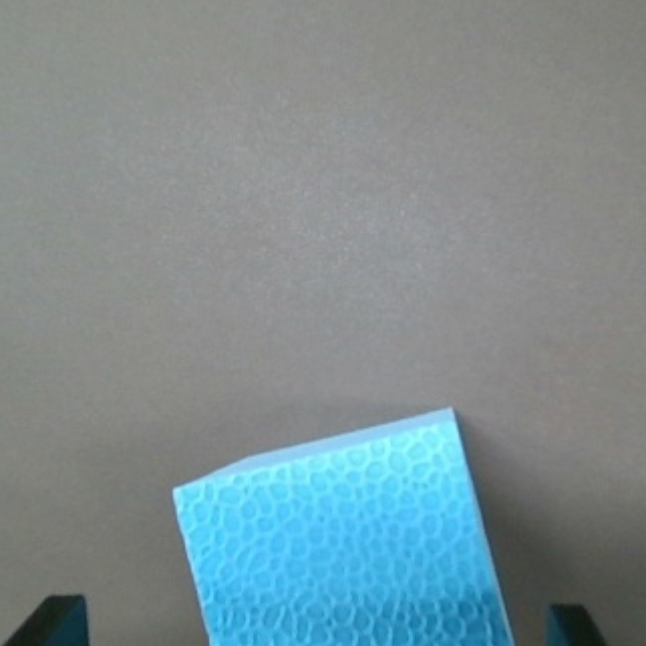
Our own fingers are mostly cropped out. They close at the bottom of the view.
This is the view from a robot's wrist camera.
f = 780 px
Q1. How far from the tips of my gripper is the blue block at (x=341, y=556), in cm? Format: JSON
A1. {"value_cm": 1.5}

